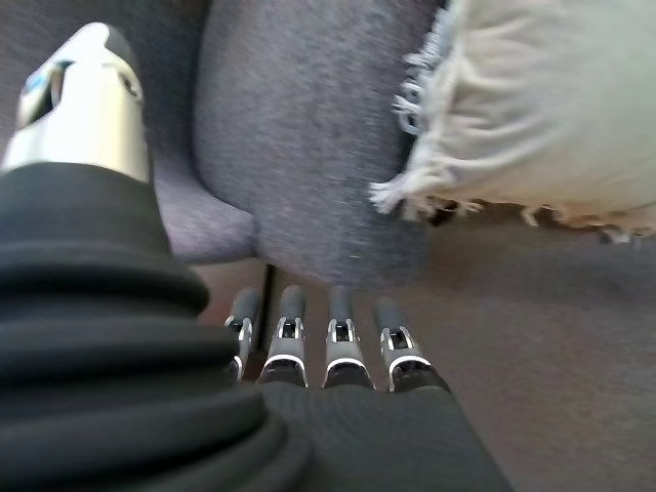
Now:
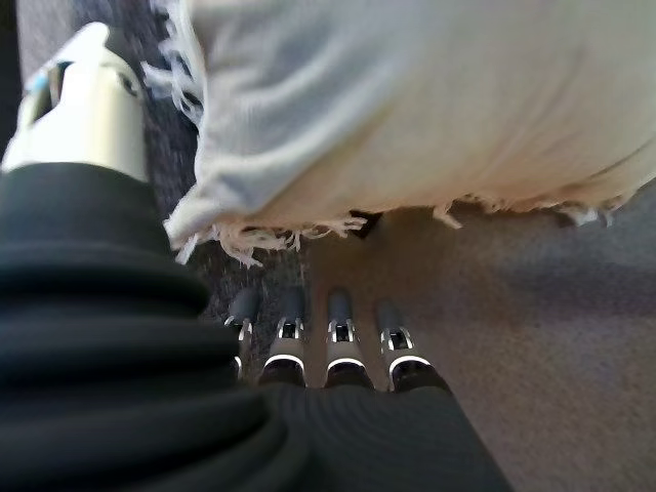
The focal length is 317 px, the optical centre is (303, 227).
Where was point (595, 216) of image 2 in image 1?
[627, 239]
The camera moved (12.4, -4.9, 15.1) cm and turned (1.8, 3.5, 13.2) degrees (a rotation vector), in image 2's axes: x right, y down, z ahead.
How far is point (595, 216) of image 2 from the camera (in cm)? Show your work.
In image 1: (627, 239)
Lens distortion: too large to triangulate
Depth: about 27.9 cm
